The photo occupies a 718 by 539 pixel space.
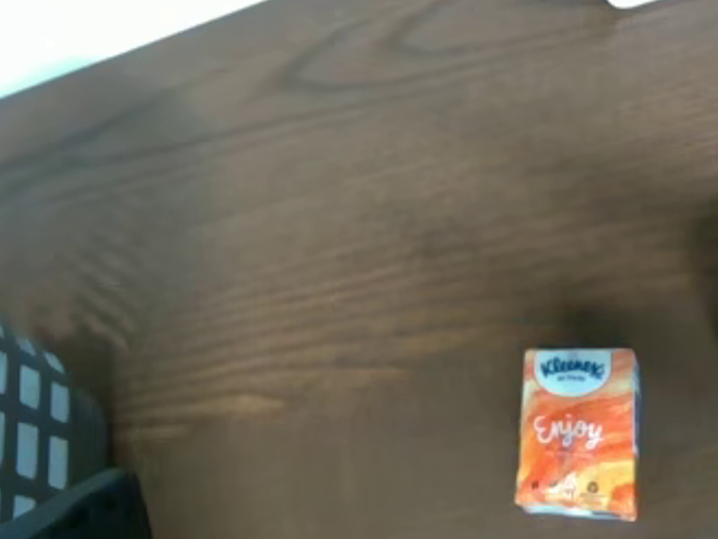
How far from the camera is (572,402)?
0.312m

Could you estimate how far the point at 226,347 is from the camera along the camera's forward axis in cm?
44.7

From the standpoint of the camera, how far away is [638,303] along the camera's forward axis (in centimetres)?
35.1

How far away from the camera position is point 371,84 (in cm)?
50.4

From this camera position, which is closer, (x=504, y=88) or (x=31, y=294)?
(x=504, y=88)

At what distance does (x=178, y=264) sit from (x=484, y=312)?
217mm

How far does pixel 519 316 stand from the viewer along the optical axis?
14.79 inches

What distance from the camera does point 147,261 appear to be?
508 mm

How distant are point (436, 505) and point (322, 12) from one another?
1.270 ft

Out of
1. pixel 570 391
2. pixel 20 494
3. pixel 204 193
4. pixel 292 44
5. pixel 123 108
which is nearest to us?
pixel 570 391

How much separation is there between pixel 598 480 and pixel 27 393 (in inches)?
10.99

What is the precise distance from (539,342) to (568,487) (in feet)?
0.282

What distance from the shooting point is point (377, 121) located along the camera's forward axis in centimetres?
48.4

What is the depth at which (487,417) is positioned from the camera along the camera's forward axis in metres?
0.358

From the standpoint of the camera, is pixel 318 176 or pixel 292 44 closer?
pixel 318 176

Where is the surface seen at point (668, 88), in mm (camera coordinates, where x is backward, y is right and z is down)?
(-402, 186, -109)

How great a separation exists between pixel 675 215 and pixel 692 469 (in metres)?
0.136

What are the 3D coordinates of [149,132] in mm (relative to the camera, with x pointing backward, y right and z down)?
(-572, -155, -104)

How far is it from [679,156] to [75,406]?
1.191ft

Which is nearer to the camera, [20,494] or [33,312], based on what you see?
[20,494]

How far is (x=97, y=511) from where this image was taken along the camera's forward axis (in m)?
0.092

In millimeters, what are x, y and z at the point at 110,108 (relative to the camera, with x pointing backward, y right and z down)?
(-607, -194, -129)

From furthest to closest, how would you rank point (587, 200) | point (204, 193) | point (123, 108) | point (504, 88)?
1. point (123, 108)
2. point (204, 193)
3. point (504, 88)
4. point (587, 200)
